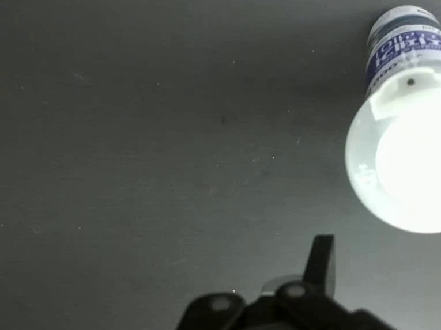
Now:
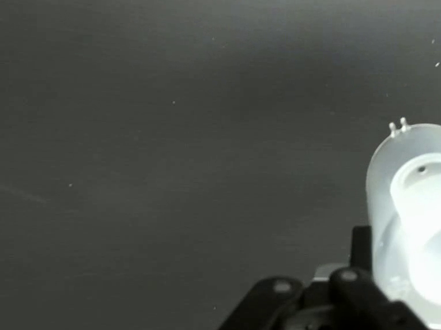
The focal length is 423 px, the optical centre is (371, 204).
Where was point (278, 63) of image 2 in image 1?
out of view
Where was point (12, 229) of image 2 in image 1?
out of view
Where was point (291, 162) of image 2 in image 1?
out of view
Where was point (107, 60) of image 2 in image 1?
out of view
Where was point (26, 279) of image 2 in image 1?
out of view
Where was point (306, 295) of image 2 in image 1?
on the gripper
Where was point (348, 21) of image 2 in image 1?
out of view
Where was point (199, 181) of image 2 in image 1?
out of view
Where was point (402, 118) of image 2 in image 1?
out of view
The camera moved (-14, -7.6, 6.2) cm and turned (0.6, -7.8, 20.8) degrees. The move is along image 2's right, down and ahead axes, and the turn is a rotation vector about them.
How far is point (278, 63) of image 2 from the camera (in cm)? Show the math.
In image 1: out of view, so can't triangulate
Depth by eye ~ 24.5 cm
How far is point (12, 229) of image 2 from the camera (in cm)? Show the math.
In image 1: out of view, so can't triangulate
Depth by eye ~ 28.7 cm
